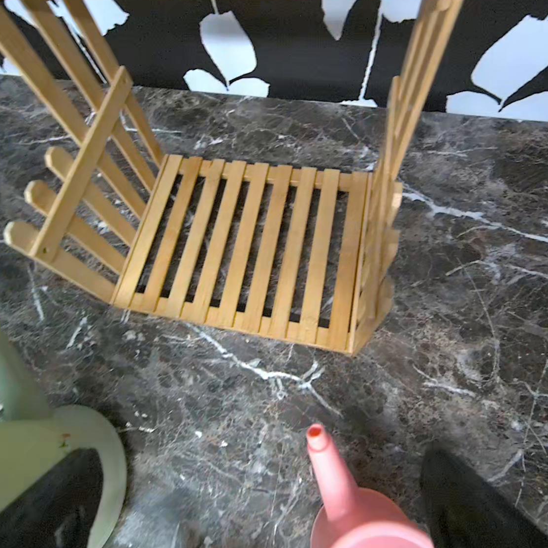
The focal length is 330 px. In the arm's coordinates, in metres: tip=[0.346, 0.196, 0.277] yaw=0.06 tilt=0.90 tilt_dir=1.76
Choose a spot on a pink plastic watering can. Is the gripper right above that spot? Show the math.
Pink plastic watering can: pixel (364, 528)
Going straight down, the gripper lands at: (299, 442)
Offset right in the image ≈ 0.044 m
Offset up in the image ≈ -0.043 m
Image right, in the arm's axes = (cos(yaw), sin(yaw)) = (cos(0.06), sin(0.06)) = (0.998, 0.060)
Image up, in the arm's axes = (-sin(yaw), cos(yaw)) = (-0.060, 0.998)
Move = offset right × image right + offset up × image up = 0.044 × (0.998, 0.060) + (-0.043) × (-0.060, 0.998) = (0.046, -0.040) m
Target = tip + move = (0.346, 0.196) + (0.046, -0.040) = (0.392, 0.156) m
Length of the move = √(0.046² + (-0.040)²) = 0.061 m
Lined up (within 0.02 m)? 0.061 ≥ 0.02, so no
